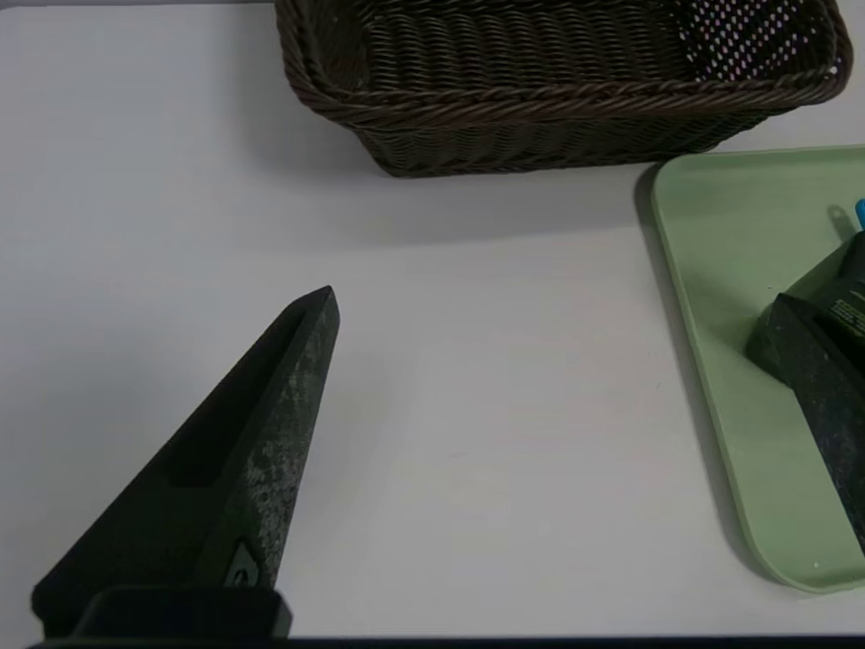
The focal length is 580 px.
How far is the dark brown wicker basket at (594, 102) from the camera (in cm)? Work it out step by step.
True size ≈ 27.6 cm
Edges: (294, 88), (842, 88)
Apparent size = 842 − 294 = 548 px
Distance from the camera = focal length × true size ÷ apparent size = 580 × 27.6 ÷ 548 = 29.2 cm
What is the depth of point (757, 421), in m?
0.327
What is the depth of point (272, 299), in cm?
33.2
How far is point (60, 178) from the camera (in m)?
0.351
